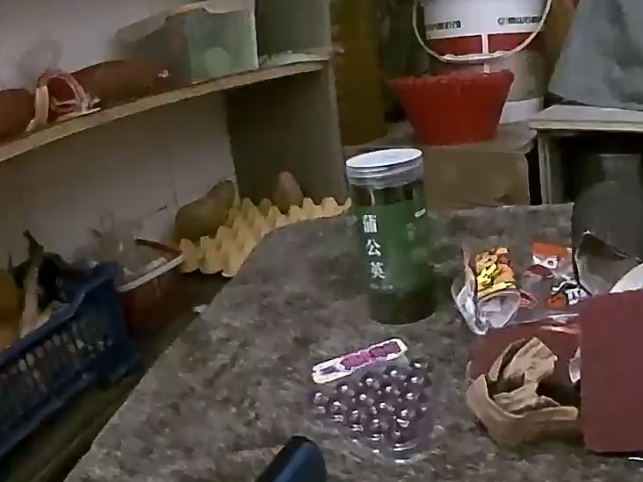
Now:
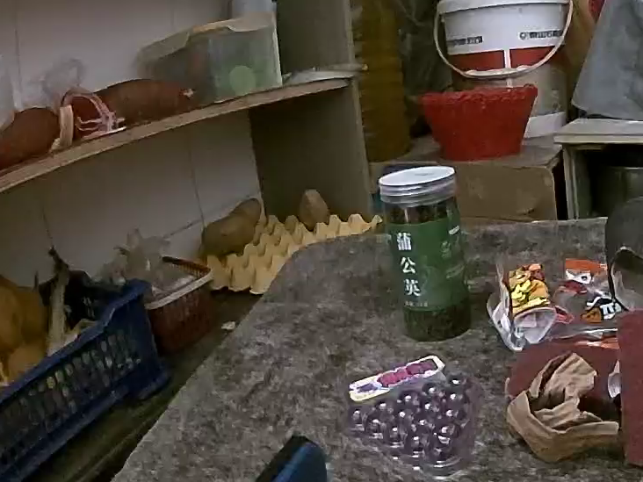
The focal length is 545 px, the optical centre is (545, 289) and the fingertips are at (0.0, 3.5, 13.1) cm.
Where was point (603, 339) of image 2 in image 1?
[566, 324]
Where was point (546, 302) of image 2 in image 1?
[511, 286]
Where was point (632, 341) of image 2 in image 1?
[593, 327]
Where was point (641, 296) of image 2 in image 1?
[605, 281]
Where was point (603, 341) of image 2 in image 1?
[566, 327]
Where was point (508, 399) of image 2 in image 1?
[468, 383]
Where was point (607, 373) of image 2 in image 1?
[568, 358]
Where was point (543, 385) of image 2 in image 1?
[502, 369]
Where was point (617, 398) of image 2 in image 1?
[577, 383]
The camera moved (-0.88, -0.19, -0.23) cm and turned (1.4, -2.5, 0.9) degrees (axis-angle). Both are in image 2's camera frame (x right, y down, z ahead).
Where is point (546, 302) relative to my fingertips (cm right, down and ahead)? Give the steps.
In image 1: (511, 286)
Lens distortion: too large to triangulate
Depth by eye ≈ 39.7 cm
Right of the camera = (x - centre x) × depth / focal length = (546 - 545) × 39.7 / 545 = 0.1 cm
Down from the camera = (y - centre y) × depth / focal length = (302 - 289) × 39.7 / 545 = 0.9 cm
Offset = (right, down, depth) - fingertips = (0.1, 0.9, 39.7) - (0.0, 3.5, 13.1) = (0.1, -2.6, 26.6) cm
Would the fingertips close on that exact spot? no
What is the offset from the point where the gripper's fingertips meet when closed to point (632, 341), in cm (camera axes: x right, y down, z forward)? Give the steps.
In image 1: (593, 327)
Lens distortion: too large to triangulate
Depth by eye ≈ 28.5 cm
Right of the camera = (x - centre x) × depth / focal length = (632 - 545) × 28.5 / 545 = 4.5 cm
Down from the camera = (y - centre y) × depth / focal length = (341 - 289) × 28.5 / 545 = 2.7 cm
Offset = (right, down, depth) - fingertips = (4.5, 2.7, 28.5) - (0.0, 3.5, 13.1) = (4.5, -0.8, 15.4) cm
Would the fingertips close on that exact spot? no
